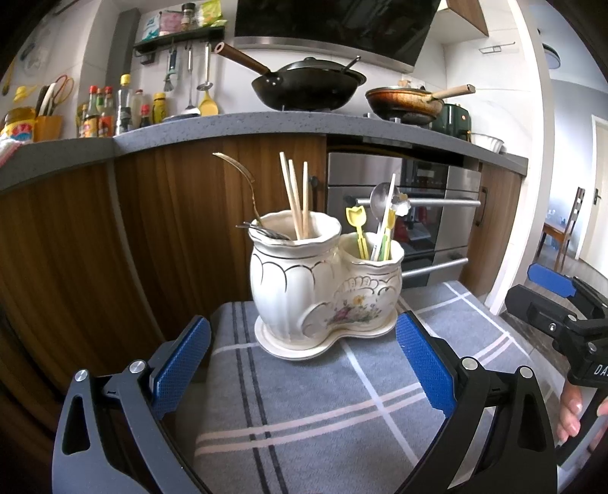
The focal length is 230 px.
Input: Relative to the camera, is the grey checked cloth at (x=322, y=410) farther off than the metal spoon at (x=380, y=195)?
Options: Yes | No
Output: No
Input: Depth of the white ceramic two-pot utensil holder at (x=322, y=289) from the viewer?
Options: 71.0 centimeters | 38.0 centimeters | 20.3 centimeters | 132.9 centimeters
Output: 20.3 centimeters
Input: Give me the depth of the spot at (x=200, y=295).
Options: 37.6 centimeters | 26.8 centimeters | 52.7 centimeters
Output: 52.7 centimeters
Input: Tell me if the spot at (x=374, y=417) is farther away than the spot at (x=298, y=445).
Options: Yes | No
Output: Yes
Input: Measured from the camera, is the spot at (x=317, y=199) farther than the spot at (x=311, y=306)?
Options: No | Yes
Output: Yes
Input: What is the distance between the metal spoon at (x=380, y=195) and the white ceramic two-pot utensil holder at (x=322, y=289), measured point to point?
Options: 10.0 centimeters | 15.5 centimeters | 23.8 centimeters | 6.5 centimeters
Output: 15.5 centimeters
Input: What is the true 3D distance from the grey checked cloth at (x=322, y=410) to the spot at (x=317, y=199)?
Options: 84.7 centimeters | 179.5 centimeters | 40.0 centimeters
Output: 40.0 centimeters
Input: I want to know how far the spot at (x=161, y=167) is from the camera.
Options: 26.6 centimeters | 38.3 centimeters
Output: 38.3 centimeters
